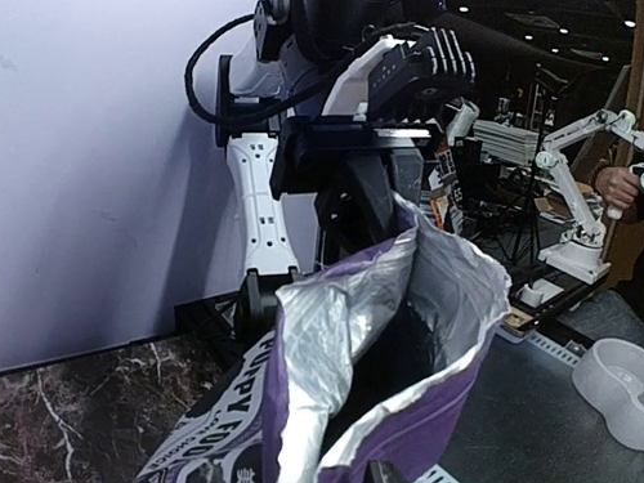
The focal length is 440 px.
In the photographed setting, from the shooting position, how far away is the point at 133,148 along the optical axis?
0.552 meters

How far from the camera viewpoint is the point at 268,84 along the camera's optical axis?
477 millimetres

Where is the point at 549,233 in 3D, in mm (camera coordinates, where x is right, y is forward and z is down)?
(2012, 3568, -74)

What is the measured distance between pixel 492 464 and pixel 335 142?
0.409 m

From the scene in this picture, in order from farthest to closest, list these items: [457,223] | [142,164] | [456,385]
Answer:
[457,223] > [142,164] > [456,385]

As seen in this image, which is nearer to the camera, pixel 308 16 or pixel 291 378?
pixel 291 378

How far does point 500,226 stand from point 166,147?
347.7 cm

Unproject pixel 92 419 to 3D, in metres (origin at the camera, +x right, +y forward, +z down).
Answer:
(-0.261, 0.431, 0.205)

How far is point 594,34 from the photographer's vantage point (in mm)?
4226

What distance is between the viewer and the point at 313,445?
0.102 m

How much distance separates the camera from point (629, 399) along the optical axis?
46.8 cm

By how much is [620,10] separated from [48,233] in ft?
18.761

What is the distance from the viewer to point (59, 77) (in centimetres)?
45.7

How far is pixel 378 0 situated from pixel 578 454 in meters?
0.535

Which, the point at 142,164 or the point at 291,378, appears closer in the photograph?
the point at 291,378

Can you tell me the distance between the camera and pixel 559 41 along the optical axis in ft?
15.060

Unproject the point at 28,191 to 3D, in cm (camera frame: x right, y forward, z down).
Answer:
(-37.6, 48.1, -6.7)

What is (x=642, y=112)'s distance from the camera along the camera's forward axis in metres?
1.633

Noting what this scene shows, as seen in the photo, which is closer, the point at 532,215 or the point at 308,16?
the point at 308,16

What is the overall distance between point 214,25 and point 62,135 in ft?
0.842

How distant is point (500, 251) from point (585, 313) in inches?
99.87

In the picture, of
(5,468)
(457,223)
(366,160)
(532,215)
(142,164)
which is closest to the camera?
(366,160)

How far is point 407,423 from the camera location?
10.7cm
